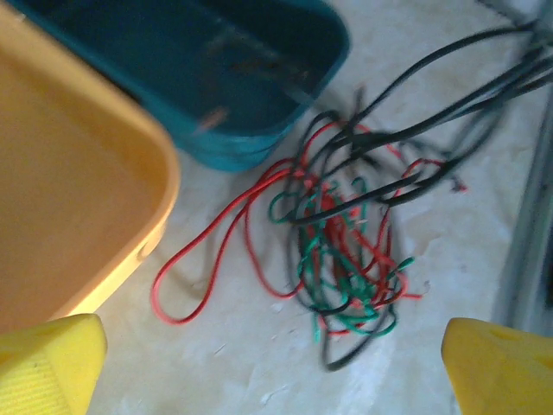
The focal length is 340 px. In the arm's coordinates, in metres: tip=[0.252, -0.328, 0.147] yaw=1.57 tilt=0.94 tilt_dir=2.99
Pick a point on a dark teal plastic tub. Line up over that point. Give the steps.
Dark teal plastic tub: at (188, 58)
Where the gripper would land: (227, 359)
Offset right in the picture ≈ -0.051 m
Offset up in the picture ≈ 0.239 m
Picture right, in the arm's axes = (cos(yaw), sin(yaw)) = (cos(1.57), sin(1.57)) = (0.001, 1.000)
Picture up, in the arm's axes = (-sin(yaw), cos(yaw)) = (-1.000, 0.001)
Move = offset right · picture right + offset up · picture up = -0.051 · (0.001, 1.000) + 0.239 · (-1.000, 0.001) = (-0.239, -0.051) m
New position = tip + move = (0.252, -0.328) + (-0.239, -0.051) = (0.013, -0.379) m
Distance to move = √((-0.239)² + (-0.051)²) = 0.244 m
Lined up before the move (within 0.02 m)? 0.244 ≥ 0.02, so no
